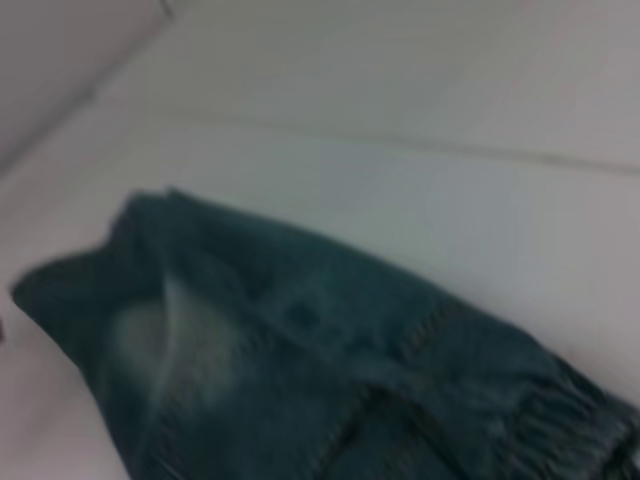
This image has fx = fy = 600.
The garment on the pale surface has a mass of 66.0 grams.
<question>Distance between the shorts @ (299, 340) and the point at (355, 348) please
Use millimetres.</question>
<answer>approximately 44mm</answer>
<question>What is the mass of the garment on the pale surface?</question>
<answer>The garment has a mass of 66.0 grams.</answer>
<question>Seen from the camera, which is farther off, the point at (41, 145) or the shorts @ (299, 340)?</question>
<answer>the point at (41, 145)</answer>
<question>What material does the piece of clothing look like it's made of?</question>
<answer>It looks like it is made of denim.</answer>
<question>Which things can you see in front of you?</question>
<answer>I can see a blue-green denim garment lying on a pale surface with a thin line across it.</answer>
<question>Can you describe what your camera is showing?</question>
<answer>It is a blurry close view of a dark blue-green garment with a faded patch and a gathered section, lying on a plain whitish surface.</answer>
